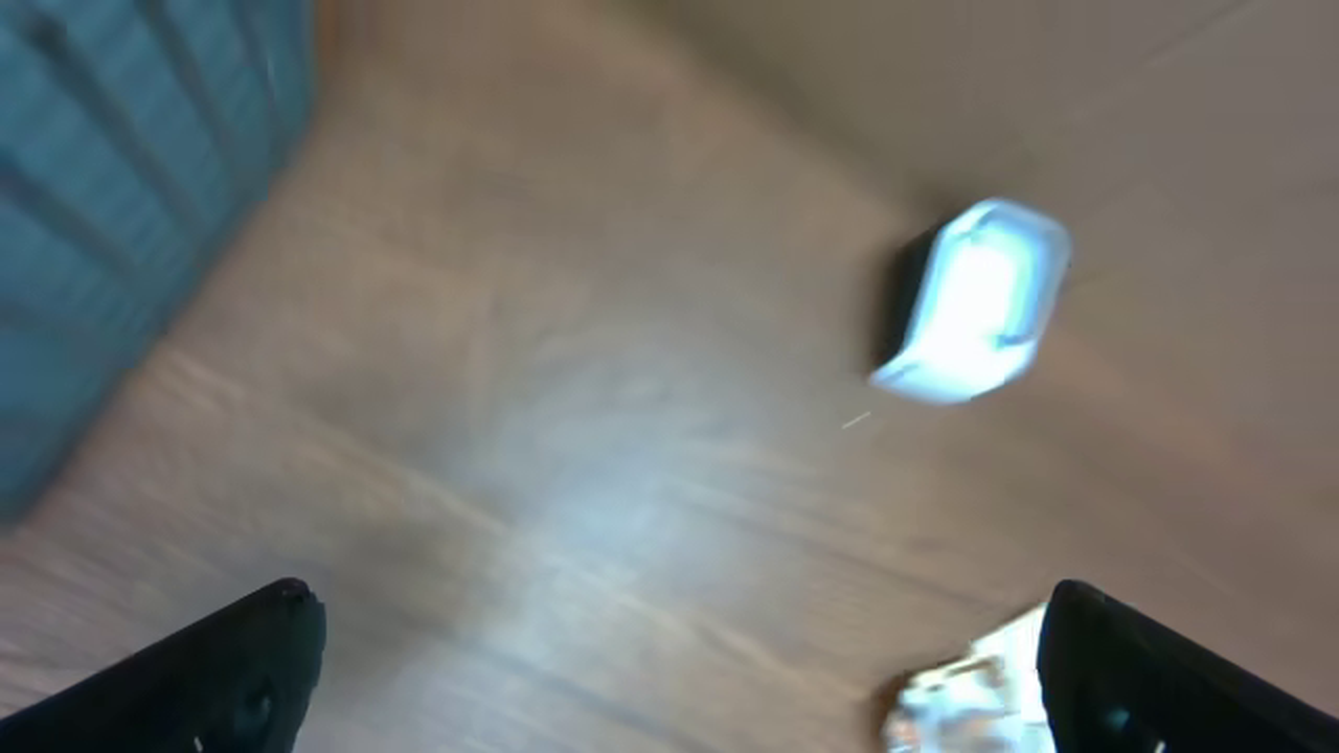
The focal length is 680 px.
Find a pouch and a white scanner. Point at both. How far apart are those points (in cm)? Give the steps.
Pouch: at (973, 708), depth ≈ 48.7 cm
White scanner: at (973, 300), depth ≈ 47.8 cm
Gap across the image ≈ 29.4 cm
Depth gap = 48.7 − 47.8 = 0.9 cm
Total distance = √(gap across the image² + depth gap²) = √(29.4² + 0.9²) = 29.4 cm
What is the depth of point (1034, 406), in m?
0.572
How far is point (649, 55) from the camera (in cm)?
51.6
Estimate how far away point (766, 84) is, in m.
0.537
